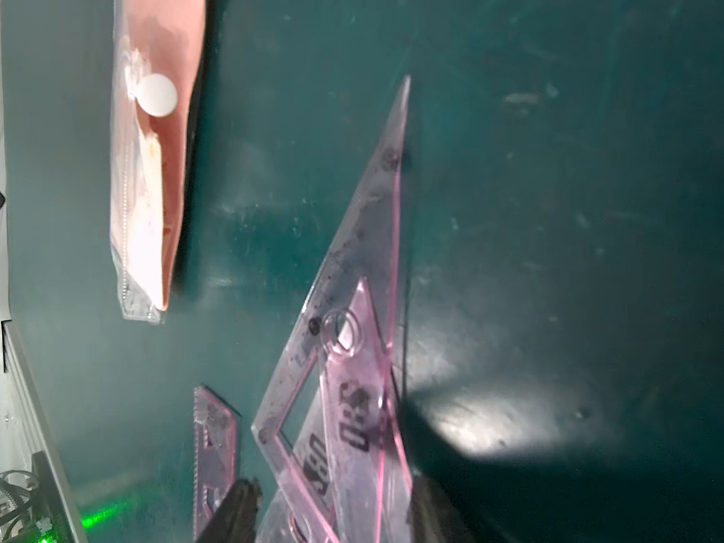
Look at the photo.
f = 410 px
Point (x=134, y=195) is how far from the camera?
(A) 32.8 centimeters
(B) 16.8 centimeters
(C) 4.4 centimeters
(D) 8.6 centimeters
B
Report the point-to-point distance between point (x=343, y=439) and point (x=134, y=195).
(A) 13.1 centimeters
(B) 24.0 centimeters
A
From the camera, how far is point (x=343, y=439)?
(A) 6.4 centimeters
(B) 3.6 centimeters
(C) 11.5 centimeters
C
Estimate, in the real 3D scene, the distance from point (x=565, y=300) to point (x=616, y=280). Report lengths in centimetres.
0.9 centimeters.
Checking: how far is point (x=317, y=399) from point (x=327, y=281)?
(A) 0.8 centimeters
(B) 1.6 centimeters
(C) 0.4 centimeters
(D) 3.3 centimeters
D
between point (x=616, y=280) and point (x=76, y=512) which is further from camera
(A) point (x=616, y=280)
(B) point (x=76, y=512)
B
